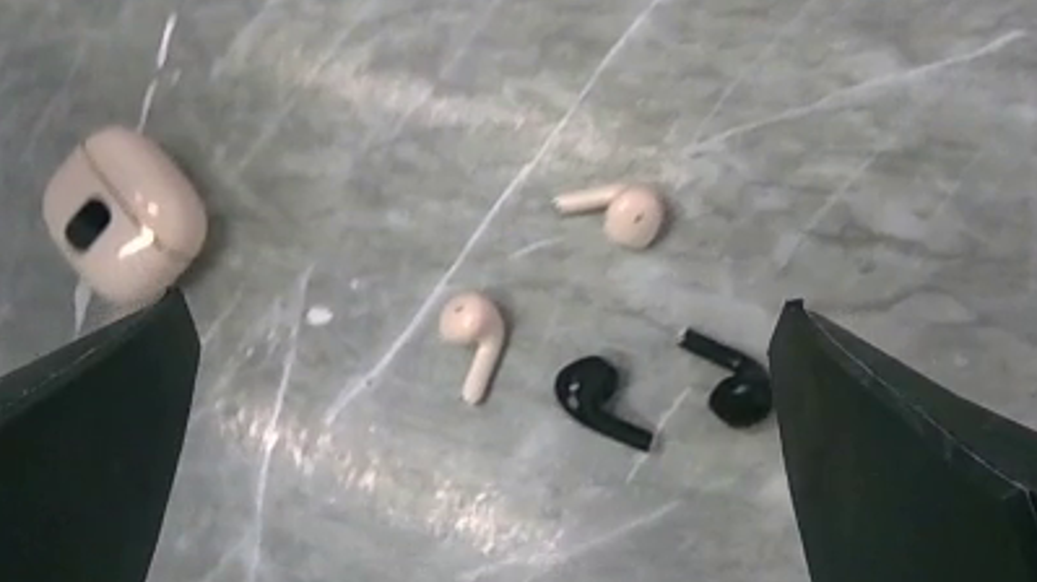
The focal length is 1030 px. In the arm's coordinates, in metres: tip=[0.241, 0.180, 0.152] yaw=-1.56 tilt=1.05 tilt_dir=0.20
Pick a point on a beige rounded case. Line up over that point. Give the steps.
Beige rounded case: pixel (123, 211)
Where the gripper would land: (662, 342)
Gap right in the picture ~ -0.160 m
Gap up in the picture ~ 0.040 m
Picture right, in the arm's axes = (cos(yaw), sin(yaw)) = (cos(-1.56), sin(-1.56)) = (0.011, -1.000)
Picture up, in the arm's axes = (-sin(yaw), cos(yaw)) = (1.000, 0.011)
Move = gap right * picture right + gap up * picture up = -0.160 * (0.011, -1.000) + 0.040 * (1.000, 0.011) = (0.038, 0.160) m
Target = tip + move = (0.241, 0.180) + (0.038, 0.160) = (0.279, 0.340) m
Length of the move = sqrt(0.038**2 + 0.160**2) = 0.164 m
Lined up to begin with (within 0.02 m)? 0.164 >= 0.02, so no
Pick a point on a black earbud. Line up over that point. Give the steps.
Black earbud: pixel (742, 398)
Where the gripper would land: (662, 342)
Gap right in the picture ~ 0.023 m
Gap up in the picture ~ -0.014 m
Picture right, in the arm's axes = (cos(yaw), sin(yaw)) = (cos(-1.56), sin(-1.56)) = (0.011, -1.000)
Picture up, in the arm's axes = (-sin(yaw), cos(yaw)) = (1.000, 0.011)
Move = gap right * picture right + gap up * picture up = 0.023 * (0.011, -1.000) + (-0.014) * (1.000, 0.011) = (-0.014, -0.023) m
Target = tip + move = (0.241, 0.180) + (-0.014, -0.023) = (0.227, 0.157) m
Length of the move = sqrt((-0.014)**2 + (-0.023)**2) = 0.027 m
Lined up to begin with (within 0.02 m)? 0.027 >= 0.02, so no
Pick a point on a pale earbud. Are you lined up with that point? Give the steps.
Pale earbud: pixel (471, 320)
Where the gripper would land: (662, 342)
Gap right in the picture ~ -0.051 m
Gap up in the picture ~ 0.007 m
Picture right, in the arm's axes = (cos(yaw), sin(yaw)) = (cos(-1.56), sin(-1.56)) = (0.011, -1.000)
Picture up, in the arm's axes = (-sin(yaw), cos(yaw)) = (1.000, 0.011)
Move = gap right * picture right + gap up * picture up = -0.051 * (0.011, -1.000) + 0.007 * (1.000, 0.011) = (0.006, 0.051) m
Target = tip + move = (0.241, 0.180) + (0.006, 0.051) = (0.247, 0.231) m
Length of the move = sqrt(0.006**2 + 0.051**2) = 0.051 m
Lined up (within 0.02 m)? 0.051 >= 0.02, so no
